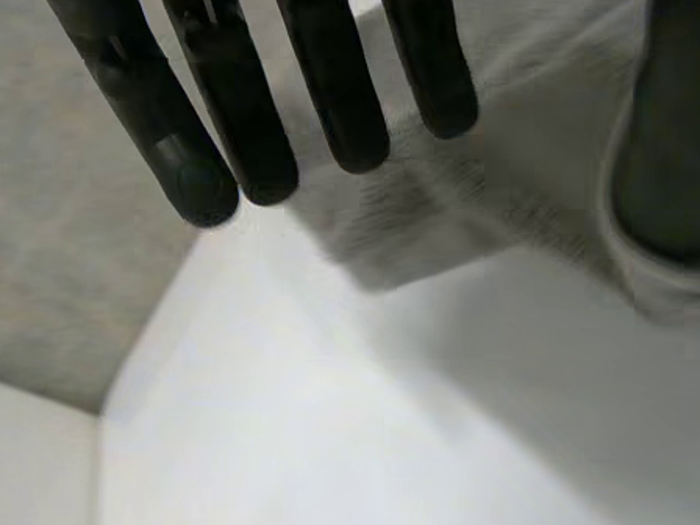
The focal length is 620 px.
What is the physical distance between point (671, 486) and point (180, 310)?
0.474 meters

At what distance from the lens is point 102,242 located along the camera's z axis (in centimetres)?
60.7

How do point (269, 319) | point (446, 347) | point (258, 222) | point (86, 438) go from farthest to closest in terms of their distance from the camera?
point (86, 438), point (258, 222), point (269, 319), point (446, 347)

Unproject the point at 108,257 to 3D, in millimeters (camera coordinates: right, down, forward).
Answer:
(-235, -6, 612)

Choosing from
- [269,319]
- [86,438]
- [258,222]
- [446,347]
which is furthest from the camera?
[86,438]

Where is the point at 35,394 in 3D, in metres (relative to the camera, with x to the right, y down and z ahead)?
(-0.308, 0.129, 0.622)

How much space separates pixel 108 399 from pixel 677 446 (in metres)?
0.601

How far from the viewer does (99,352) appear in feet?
2.077

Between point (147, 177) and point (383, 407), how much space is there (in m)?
0.457

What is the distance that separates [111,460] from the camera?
0.509 m

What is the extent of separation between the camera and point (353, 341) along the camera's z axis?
0.261 m

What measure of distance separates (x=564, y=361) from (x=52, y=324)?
56.9 cm

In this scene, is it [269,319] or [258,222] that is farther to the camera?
[258,222]

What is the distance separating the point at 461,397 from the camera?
188mm

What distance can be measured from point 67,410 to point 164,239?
0.187 m

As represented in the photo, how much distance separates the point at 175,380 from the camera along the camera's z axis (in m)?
0.458

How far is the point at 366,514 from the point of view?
0.201m

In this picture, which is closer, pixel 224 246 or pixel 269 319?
pixel 269 319

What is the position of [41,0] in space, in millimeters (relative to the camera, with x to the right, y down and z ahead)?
(-268, -228, 538)

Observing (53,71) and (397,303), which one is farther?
(53,71)

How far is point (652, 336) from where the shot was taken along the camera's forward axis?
142mm

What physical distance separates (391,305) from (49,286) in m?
0.466

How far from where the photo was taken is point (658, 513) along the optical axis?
122 millimetres
